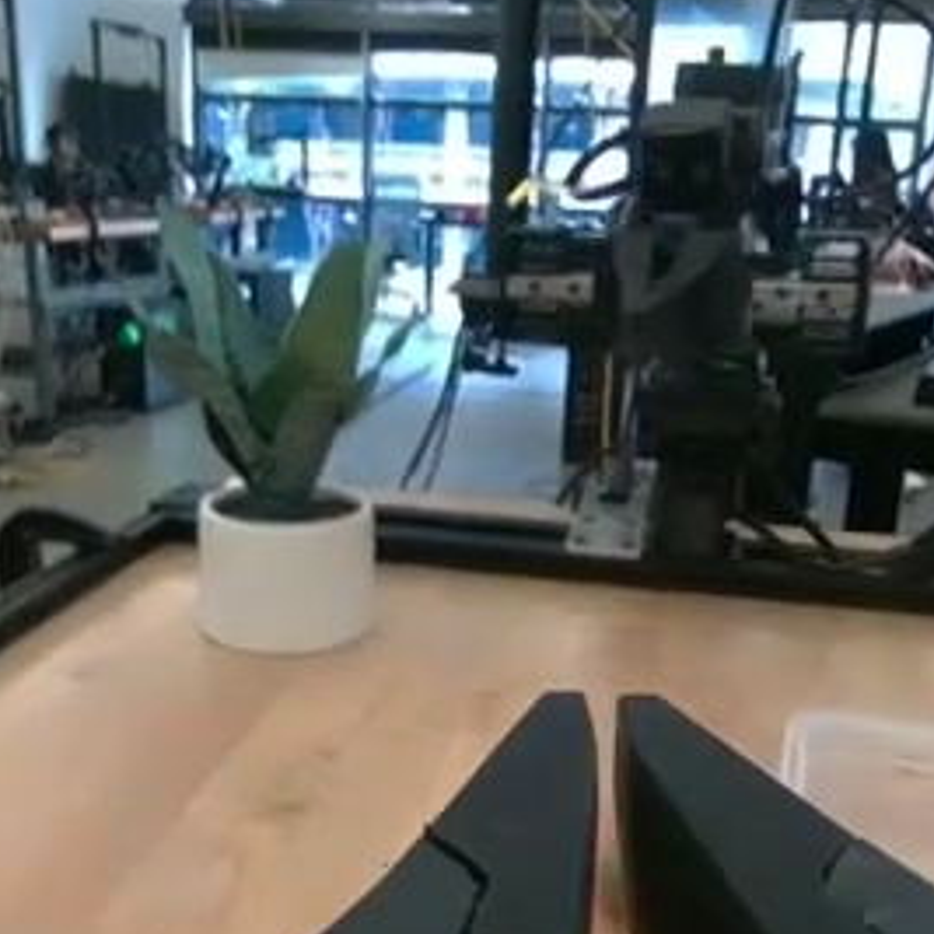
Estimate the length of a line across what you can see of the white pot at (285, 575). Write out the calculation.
Physical size ≈ 9.2 cm
Edge pixels: (201, 570), (372, 570)
Size in the image = 372 - 201 = 171 px
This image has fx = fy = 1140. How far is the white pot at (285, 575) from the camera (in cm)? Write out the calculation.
Distance = focal length · physical size / size in the image = 1140 · 9.2 / 171 = 61.3 cm
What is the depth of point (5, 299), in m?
4.03
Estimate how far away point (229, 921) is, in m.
0.39
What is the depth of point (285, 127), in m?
4.43
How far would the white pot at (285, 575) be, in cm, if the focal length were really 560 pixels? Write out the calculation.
Distance = focal length · physical size / size in the image = 560 · 9.2 / 171 = 30.1 cm
